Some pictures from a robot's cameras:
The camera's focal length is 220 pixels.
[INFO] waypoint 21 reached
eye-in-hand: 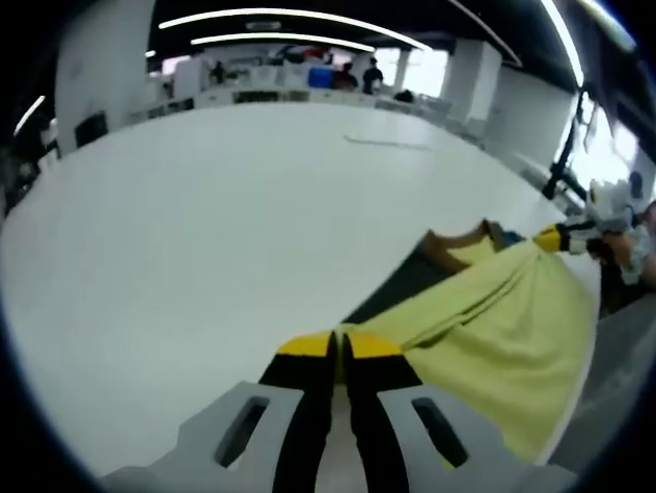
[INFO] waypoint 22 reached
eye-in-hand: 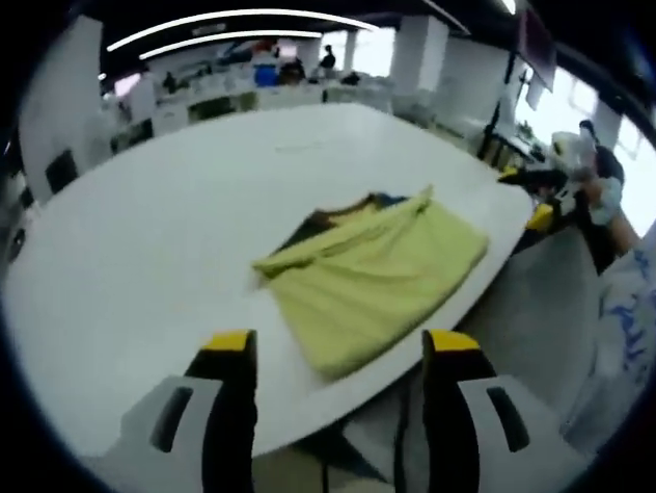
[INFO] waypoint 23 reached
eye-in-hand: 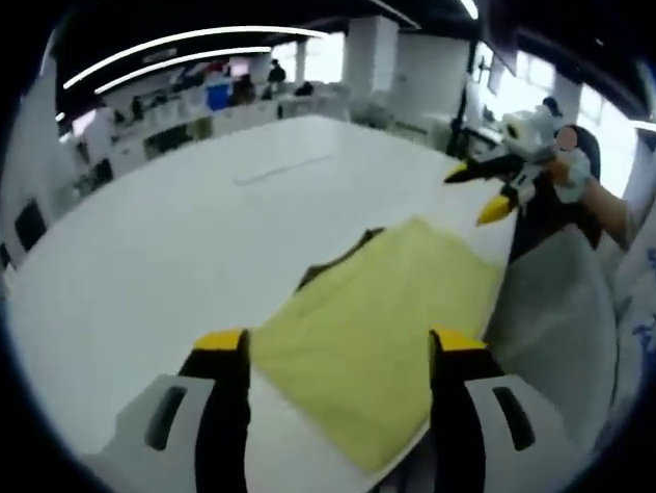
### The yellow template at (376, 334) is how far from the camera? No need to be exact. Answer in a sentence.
From the lens, the yellow template at (376, 334) is about 234 mm away.

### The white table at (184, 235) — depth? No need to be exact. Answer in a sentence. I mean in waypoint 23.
The z-distance from the camera to the white table at (184, 235) is 349 mm.

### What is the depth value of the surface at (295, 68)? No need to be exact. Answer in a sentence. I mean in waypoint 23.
The range from the camera to the surface at (295, 68) is 4232 mm.

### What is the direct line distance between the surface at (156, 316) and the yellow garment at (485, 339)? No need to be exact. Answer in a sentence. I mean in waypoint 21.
The real-world distance between the surface at (156, 316) and the yellow garment at (485, 339) is approximately 226 mm.

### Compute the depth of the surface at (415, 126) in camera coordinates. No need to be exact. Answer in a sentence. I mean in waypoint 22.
The range from the camera to the surface at (415, 126) is 912 mm.

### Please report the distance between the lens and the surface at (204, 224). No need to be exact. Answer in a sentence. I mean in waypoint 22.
The surface at (204, 224) is at a depth of 332 mm.

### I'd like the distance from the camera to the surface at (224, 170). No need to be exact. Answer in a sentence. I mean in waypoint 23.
The camera sees the surface at (224, 170) at a depth of 559 mm.

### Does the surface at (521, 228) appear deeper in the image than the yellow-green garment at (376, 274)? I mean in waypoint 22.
Yes

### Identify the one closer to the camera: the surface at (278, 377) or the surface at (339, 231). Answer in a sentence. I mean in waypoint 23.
Of the two, the surface at (278, 377) and the surface at (339, 231), the one nearest the camera is the surface at (278, 377).

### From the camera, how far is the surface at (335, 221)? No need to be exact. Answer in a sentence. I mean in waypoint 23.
The surface at (335, 221) has a depth from the camera of 389 mm.

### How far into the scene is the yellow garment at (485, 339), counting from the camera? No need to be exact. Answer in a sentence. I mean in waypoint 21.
Along the camera's viewing axis, the yellow garment at (485, 339) is 112 mm out.

